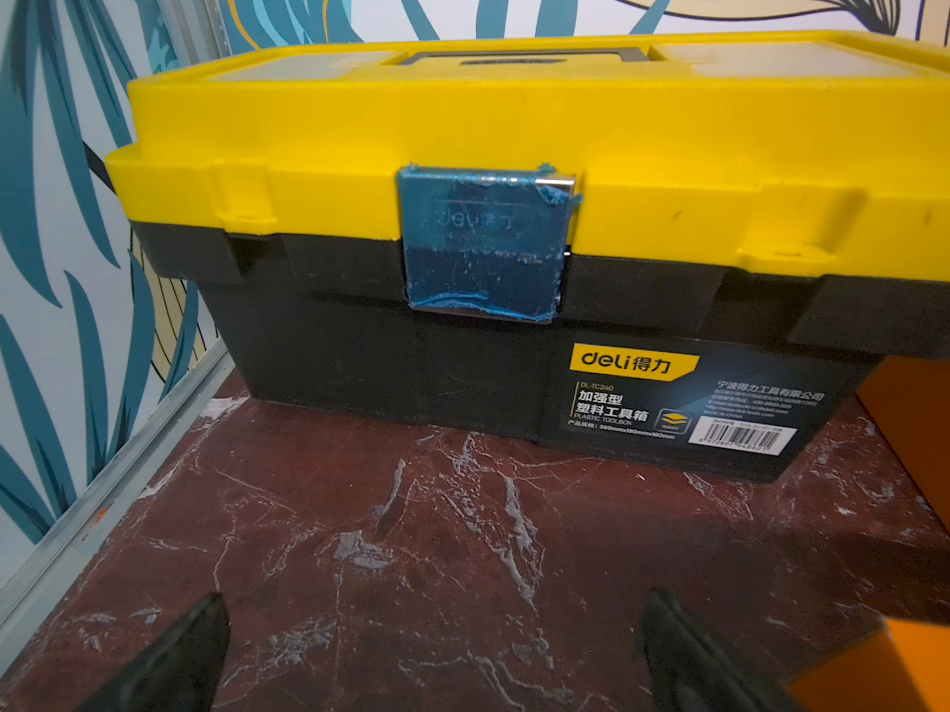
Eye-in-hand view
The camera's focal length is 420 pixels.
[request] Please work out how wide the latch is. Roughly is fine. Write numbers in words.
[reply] Sixty-four millimetres
